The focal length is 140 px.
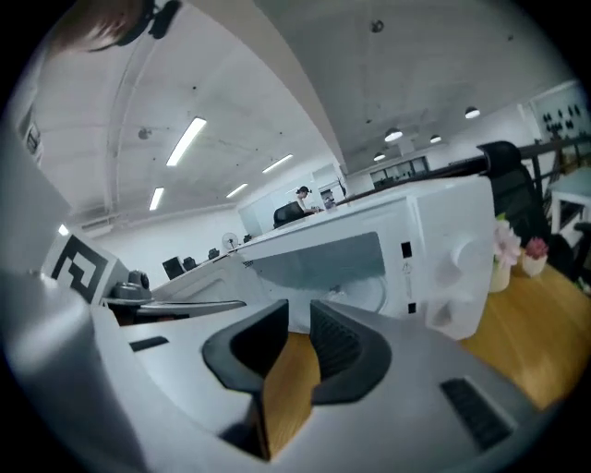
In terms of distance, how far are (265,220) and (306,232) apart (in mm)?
5295

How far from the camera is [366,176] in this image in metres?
4.791

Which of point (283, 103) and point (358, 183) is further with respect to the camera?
point (358, 183)

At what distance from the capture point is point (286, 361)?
0.770 feet

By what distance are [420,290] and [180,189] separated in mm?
4760

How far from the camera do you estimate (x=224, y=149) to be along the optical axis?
2.579 metres

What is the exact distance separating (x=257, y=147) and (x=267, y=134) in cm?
46.4

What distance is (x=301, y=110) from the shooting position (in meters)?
2.238

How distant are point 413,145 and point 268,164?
525.5cm

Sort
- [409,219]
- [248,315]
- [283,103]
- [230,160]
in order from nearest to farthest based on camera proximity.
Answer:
1. [248,315]
2. [409,219]
3. [283,103]
4. [230,160]

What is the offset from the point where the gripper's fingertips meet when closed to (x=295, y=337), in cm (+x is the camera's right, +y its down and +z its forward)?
(-0.4, 20.3, 18.5)

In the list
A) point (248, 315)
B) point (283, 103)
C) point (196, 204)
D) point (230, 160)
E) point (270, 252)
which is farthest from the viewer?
point (196, 204)

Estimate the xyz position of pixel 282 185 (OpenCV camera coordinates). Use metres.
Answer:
(-0.636, -1.710, 4.925)

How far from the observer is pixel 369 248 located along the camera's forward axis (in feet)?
1.313

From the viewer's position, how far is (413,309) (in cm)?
16.2

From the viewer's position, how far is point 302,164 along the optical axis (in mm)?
4553

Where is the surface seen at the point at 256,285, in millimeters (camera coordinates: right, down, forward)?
(-105, 129, 319)

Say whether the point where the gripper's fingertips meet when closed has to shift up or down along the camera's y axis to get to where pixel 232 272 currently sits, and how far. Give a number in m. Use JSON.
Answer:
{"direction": "down", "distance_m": 0.035}

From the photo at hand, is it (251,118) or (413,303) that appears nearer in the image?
(413,303)

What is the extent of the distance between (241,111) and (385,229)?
2.817 m

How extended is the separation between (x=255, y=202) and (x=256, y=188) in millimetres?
555

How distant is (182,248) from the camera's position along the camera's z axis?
11.757ft

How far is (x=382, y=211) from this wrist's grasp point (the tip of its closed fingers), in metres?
0.138

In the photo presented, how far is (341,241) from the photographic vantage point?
0.435 metres

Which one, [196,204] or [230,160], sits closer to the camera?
[230,160]

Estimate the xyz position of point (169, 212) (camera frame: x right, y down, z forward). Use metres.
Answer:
(-4.039, -0.622, 3.389)

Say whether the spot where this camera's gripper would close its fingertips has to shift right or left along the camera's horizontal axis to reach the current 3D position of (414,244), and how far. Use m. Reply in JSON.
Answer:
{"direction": "right", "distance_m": 0.145}
